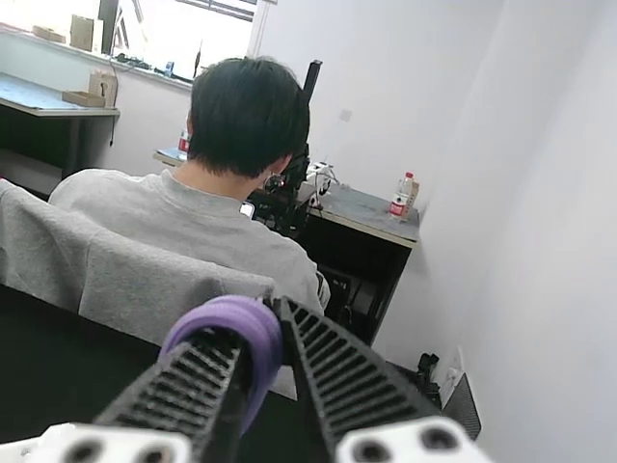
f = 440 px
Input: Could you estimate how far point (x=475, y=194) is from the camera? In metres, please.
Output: 1.74 metres.
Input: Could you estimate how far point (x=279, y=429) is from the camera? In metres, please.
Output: 0.56 metres.
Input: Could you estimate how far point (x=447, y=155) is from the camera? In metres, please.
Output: 1.81 metres.
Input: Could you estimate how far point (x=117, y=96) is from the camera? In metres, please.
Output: 2.18 metres.
